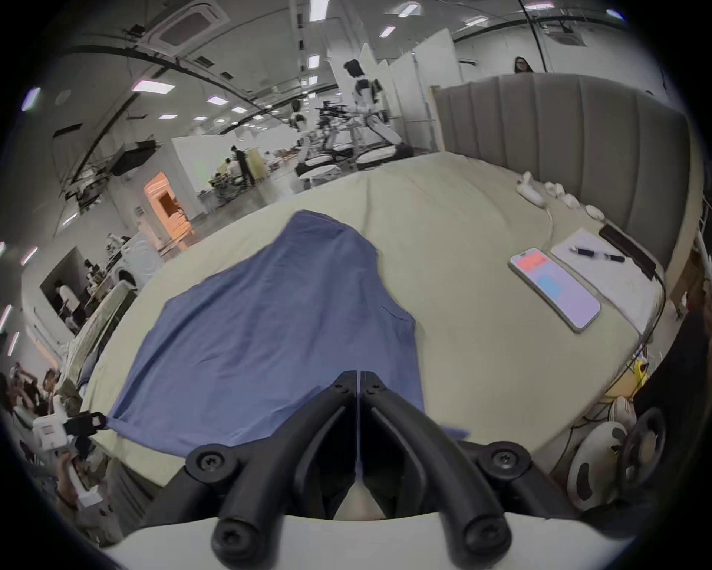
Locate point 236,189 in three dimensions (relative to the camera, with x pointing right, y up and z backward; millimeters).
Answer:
(-3910, 3160, -5761)

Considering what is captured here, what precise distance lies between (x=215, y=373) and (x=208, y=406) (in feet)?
0.178

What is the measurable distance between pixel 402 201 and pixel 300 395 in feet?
1.612

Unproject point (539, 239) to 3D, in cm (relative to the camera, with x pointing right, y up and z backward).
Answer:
(31.3, 7.8, -26.6)

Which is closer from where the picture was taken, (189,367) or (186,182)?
(189,367)

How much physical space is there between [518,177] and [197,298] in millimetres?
975

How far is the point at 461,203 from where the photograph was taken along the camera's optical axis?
0.422 metres

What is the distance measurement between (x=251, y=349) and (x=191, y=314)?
0.806 feet

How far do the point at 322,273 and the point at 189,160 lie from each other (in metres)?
8.063

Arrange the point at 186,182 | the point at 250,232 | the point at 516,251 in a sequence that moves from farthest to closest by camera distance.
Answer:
1. the point at 186,182
2. the point at 250,232
3. the point at 516,251

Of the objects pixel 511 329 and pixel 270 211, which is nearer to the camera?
pixel 511 329

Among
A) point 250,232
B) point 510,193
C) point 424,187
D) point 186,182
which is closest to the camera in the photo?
point 510,193

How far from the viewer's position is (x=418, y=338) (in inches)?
8.77

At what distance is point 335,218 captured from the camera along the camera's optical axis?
1.762 feet

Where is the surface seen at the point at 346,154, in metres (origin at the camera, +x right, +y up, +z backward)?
(-0.223, 2.981, -4.211)

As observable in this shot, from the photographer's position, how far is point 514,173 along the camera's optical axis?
19.66 inches

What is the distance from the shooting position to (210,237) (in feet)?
3.143

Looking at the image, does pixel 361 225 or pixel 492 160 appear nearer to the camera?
pixel 361 225

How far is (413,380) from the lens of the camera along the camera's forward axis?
19.0cm

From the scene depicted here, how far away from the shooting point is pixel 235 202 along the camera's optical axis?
5.126m

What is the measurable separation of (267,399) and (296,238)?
33.5 centimetres

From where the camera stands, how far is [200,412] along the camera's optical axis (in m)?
0.207

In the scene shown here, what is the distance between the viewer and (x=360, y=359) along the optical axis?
223 mm
